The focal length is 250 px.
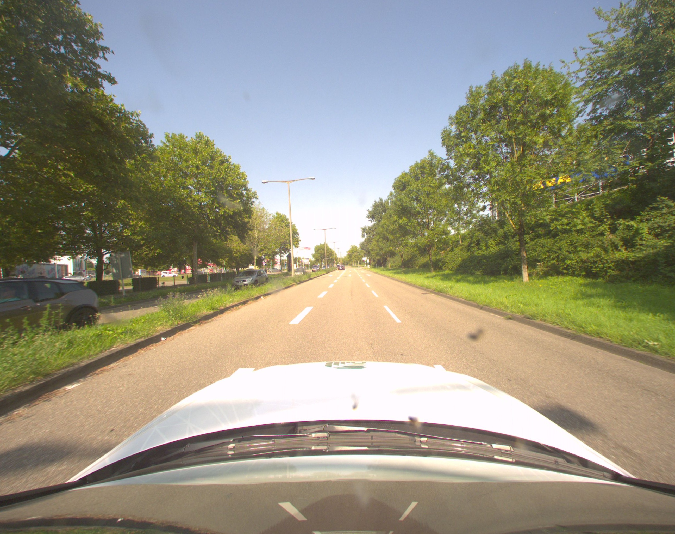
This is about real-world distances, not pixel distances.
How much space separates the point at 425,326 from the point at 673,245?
941cm

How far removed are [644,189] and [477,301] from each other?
41.9 ft

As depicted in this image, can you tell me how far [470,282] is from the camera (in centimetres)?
1526

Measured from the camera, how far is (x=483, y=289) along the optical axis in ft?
39.6

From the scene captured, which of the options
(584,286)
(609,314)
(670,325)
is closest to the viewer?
(670,325)

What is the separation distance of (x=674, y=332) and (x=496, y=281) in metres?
10.6

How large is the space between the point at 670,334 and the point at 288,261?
61.1m

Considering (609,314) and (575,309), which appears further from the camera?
(575,309)

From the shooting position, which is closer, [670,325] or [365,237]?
[670,325]

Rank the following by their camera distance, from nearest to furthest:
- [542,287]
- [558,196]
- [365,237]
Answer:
1. [542,287]
2. [558,196]
3. [365,237]

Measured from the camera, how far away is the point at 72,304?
6.35 metres

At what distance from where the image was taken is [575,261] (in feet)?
40.4

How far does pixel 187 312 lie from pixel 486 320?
8.46 m

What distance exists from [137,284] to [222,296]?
22.0 metres

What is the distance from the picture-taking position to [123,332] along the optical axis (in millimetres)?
5122

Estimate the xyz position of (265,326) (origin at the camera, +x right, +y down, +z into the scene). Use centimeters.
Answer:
(-199, 156, 654)

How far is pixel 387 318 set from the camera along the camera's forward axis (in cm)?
753

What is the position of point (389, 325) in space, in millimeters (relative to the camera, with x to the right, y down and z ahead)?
(1264, 1566, 6681)

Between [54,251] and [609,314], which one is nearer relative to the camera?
[609,314]

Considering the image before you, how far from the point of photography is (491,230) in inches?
970

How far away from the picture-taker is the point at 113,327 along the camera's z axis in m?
5.15

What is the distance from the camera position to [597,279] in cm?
1096

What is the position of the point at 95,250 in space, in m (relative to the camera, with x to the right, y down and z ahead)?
(-24.86, -1.49, 25.44)
